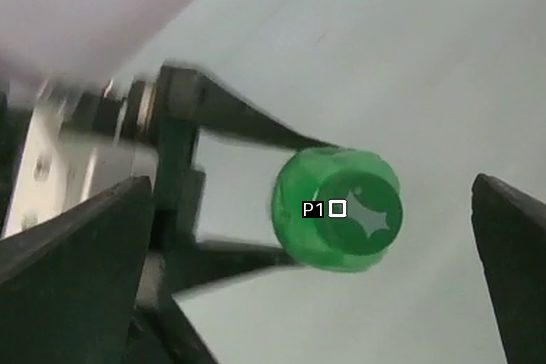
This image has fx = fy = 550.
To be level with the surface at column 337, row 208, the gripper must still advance 2 centimetres.
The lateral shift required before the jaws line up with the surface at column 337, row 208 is 1 centimetre right.
